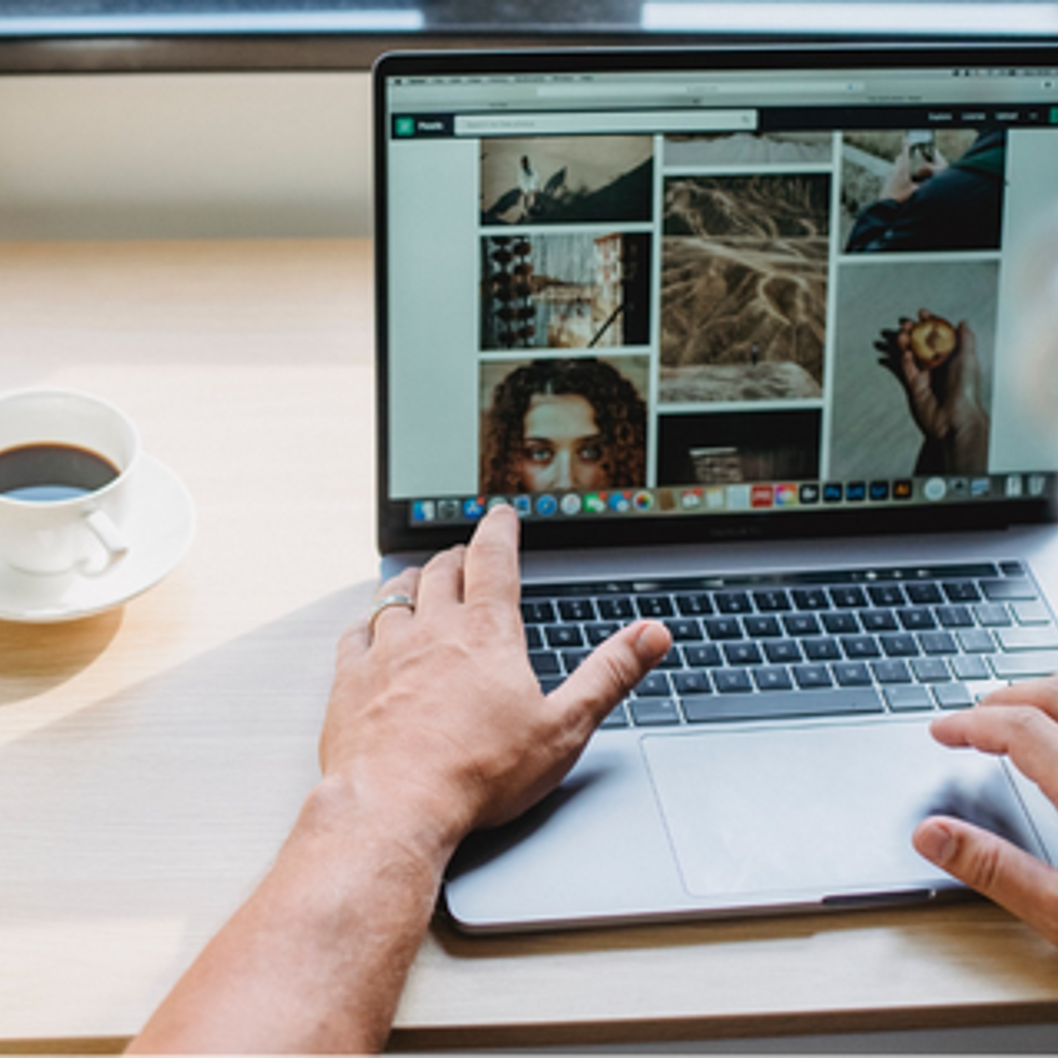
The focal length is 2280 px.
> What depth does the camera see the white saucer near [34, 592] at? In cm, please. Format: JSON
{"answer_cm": 107.3}
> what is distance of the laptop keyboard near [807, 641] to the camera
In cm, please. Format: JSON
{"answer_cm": 104.2}
